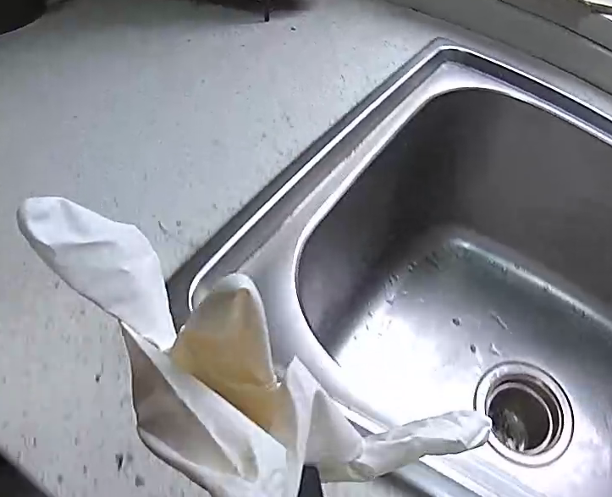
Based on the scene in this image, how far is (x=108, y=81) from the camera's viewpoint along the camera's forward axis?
1.259ft

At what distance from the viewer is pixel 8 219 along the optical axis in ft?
0.907

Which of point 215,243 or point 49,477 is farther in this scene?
point 215,243

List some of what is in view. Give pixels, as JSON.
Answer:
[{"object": "white disposable glove", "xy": [217, 401]}, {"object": "sink", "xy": [564, 384]}]

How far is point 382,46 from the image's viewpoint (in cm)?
44.3

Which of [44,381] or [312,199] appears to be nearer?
[44,381]

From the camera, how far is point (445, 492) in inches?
7.49

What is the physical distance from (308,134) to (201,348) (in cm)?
24.6

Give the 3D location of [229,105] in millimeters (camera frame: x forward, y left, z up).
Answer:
(359, 52, 103)

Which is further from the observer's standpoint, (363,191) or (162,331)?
(363,191)

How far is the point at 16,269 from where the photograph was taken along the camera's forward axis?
0.823 ft

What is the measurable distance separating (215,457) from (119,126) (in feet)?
0.968

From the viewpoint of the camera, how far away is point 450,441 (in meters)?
0.139

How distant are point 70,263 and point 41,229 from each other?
0.036 ft

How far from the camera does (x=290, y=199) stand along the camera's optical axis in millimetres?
290

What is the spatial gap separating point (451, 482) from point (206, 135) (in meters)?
0.251

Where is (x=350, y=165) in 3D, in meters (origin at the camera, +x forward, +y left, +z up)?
(0.314, -0.027, 0.051)

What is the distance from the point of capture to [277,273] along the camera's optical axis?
25.2cm
